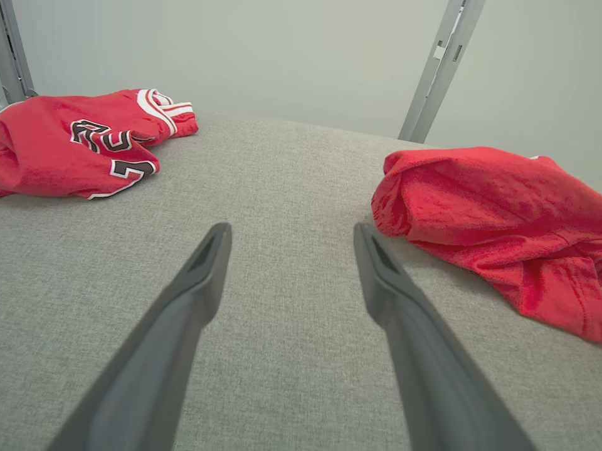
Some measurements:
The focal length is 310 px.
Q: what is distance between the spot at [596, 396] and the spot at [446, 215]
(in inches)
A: In the real scene, the spot at [596, 396] and the spot at [446, 215] are separated by 6 inches, point to point.
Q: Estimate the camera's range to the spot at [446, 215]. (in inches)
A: The distance between the lens and the spot at [446, 215] is 9 inches.
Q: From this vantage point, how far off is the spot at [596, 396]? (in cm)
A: The z-distance from the camera to the spot at [596, 396] is 21 centimetres.
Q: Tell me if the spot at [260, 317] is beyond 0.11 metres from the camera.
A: Yes
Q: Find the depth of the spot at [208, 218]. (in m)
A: The z-distance from the camera to the spot at [208, 218] is 0.26 metres.
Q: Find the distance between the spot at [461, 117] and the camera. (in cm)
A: From the viewpoint of this photo, the spot at [461, 117] is 79 centimetres away.
